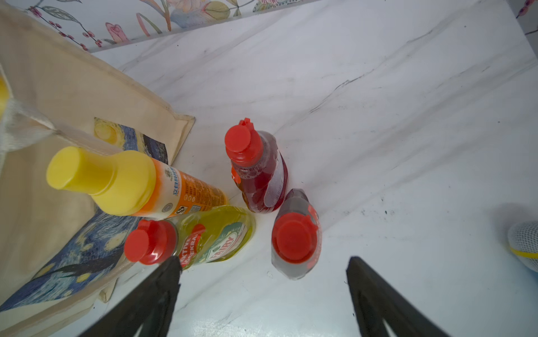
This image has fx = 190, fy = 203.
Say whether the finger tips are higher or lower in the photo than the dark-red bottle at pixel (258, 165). The finger tips are lower in the photo.
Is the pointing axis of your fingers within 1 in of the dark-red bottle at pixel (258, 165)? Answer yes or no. Yes
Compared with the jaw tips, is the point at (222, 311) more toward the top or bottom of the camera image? The point at (222, 311) is nearer the bottom of the camera image than the jaw tips.
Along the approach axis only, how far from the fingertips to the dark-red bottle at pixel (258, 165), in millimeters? Counting only the direction the gripper points, the dark-red bottle at pixel (258, 165) is ahead of the jaw tips by 82 mm.
